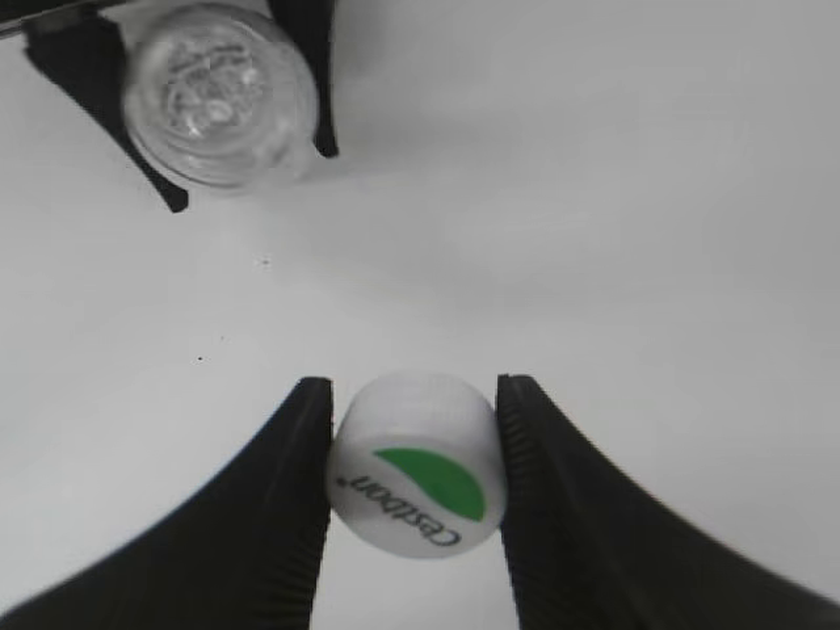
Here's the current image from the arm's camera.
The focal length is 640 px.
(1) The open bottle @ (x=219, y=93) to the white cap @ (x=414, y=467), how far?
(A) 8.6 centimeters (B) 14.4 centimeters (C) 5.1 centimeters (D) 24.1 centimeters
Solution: B
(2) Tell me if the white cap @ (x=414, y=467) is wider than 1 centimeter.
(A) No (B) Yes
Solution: B
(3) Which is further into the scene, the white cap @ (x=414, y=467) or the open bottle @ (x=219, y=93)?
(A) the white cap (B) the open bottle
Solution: B
